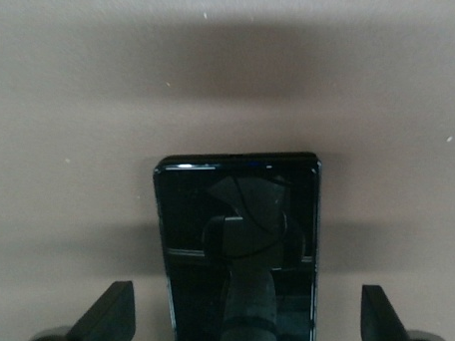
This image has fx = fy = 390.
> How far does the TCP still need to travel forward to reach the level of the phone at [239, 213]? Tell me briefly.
Estimated 6 millimetres.
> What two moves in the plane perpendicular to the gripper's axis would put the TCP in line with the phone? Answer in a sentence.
Shift it 5 millimetres to the left and 33 millimetres up.
